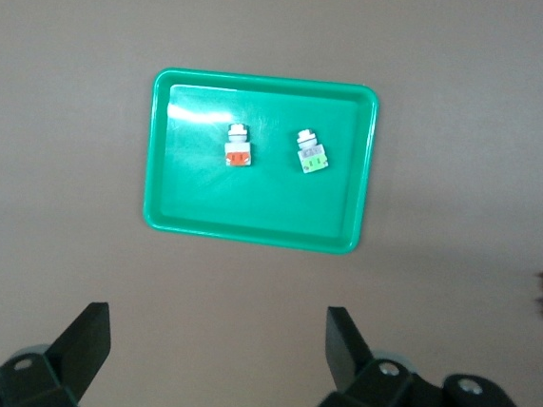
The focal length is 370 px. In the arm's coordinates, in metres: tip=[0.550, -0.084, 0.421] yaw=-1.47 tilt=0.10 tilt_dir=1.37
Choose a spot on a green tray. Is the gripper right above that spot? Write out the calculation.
Green tray: pixel (267, 203)
Where the gripper would land: (261, 211)
Offset right in the picture ~ 0.010 m
Offset up in the picture ~ 0.014 m
Picture right, in the arm's axes = (cos(yaw), sin(yaw)) = (cos(-1.47), sin(-1.47)) = (0.101, -0.995)
Picture up, in the arm's axes = (-sin(yaw), cos(yaw)) = (0.995, 0.101)
Move = offset right * picture right + offset up * picture up = 0.010 * (0.101, -0.995) + 0.014 * (0.995, 0.101) = (0.015, -0.009) m
Goal = tip + move = (0.550, -0.084) + (0.015, -0.009) = (0.565, -0.093) m
Length of the move = sqrt(0.015**2 + (-0.009)**2) = 0.017 m
Lined up (within 0.02 m)? 0.017 < 0.02, so yes
